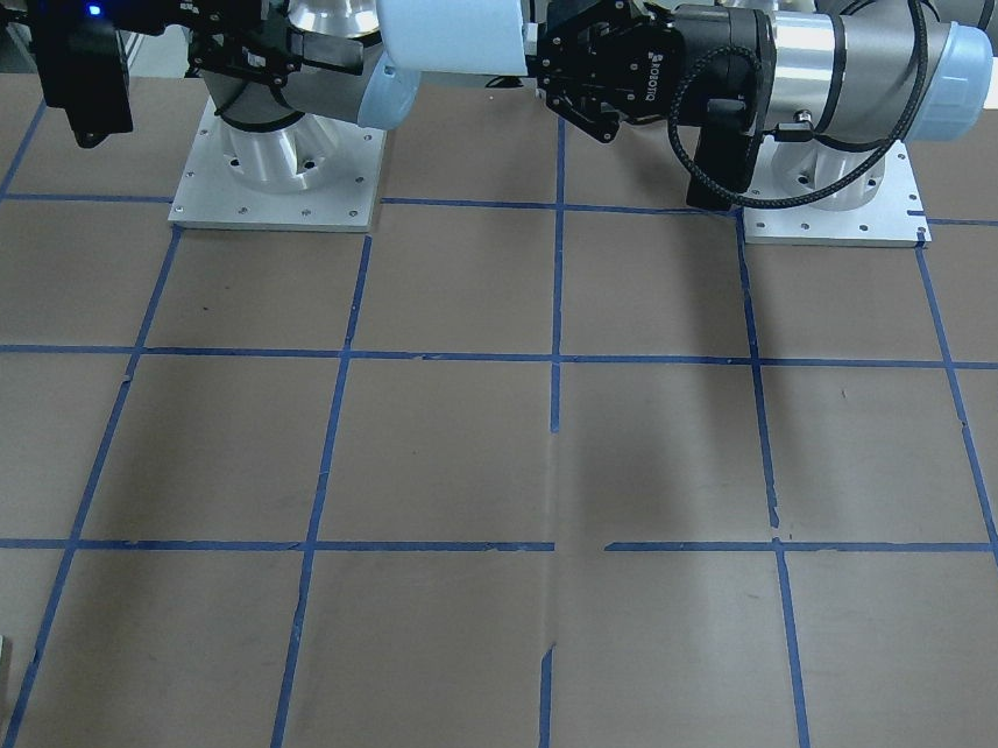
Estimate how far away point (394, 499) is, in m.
0.868
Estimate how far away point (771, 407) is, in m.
0.948
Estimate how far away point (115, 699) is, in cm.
75.6
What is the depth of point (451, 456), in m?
0.901
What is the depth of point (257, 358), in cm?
94.8
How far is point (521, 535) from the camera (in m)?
0.859
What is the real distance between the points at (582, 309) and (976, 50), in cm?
56.1
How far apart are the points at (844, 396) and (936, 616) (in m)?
0.270
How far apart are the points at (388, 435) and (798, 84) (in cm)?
58.4
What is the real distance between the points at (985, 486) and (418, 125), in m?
0.893
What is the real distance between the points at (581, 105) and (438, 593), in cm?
49.6
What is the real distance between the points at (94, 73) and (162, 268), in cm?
67.3
